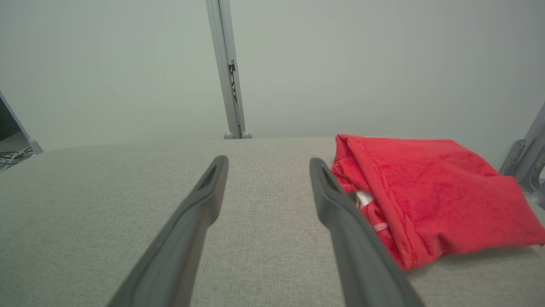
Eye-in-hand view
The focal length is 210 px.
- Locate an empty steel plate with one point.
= no empty steel plate visible
